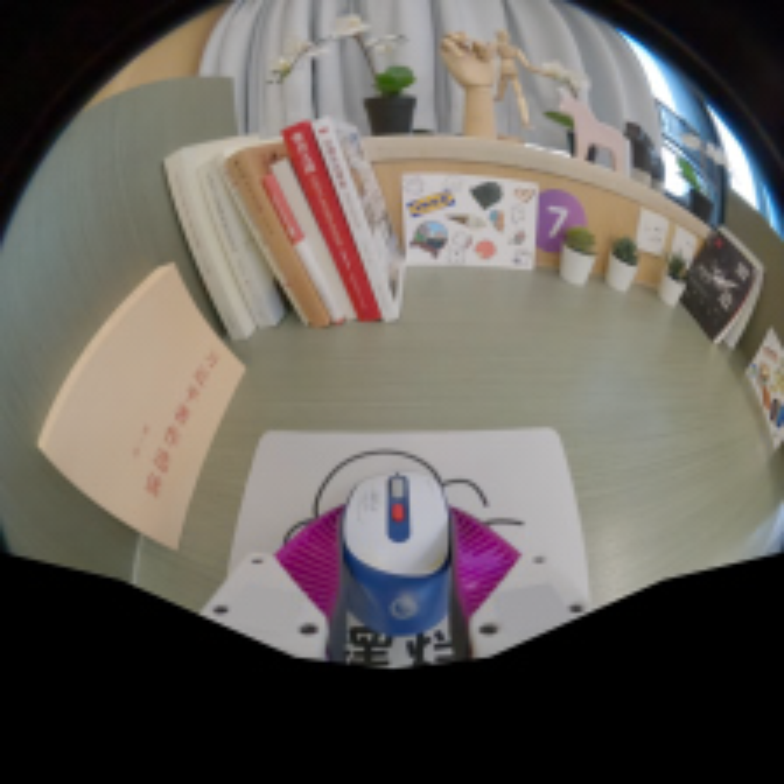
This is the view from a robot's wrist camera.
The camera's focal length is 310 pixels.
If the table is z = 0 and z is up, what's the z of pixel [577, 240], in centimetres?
Its height is 7 centimetres.
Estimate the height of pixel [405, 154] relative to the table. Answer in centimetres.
It's 18 centimetres up.
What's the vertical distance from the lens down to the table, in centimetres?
It's 21 centimetres up.
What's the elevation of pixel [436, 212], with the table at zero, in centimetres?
It's 9 centimetres up.
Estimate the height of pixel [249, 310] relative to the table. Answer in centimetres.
It's 3 centimetres up.
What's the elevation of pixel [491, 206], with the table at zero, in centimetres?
Its height is 10 centimetres.
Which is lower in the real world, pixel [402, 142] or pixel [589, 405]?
It's pixel [589, 405].
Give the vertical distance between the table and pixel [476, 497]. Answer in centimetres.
It's 0 centimetres up.
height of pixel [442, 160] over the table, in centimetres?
Its height is 17 centimetres.
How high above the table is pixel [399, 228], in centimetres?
Its height is 6 centimetres.
